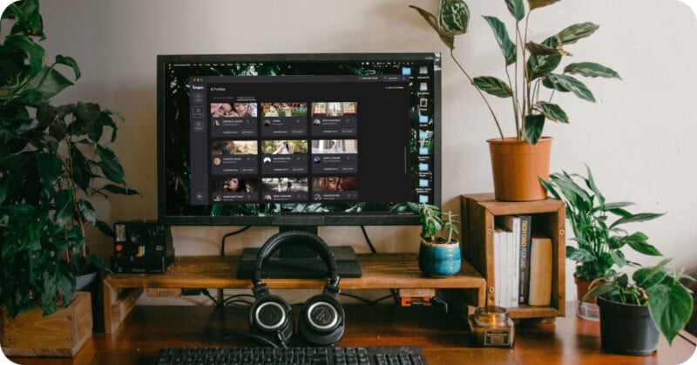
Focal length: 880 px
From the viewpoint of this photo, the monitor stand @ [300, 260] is 1.74 m away.
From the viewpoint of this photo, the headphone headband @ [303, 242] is 1.68 m away.
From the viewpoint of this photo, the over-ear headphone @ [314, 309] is 1.59 m away.
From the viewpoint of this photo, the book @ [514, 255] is 1.70 m away.
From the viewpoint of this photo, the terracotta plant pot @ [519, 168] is 1.69 m away.
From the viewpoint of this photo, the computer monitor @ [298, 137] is 1.72 m away.
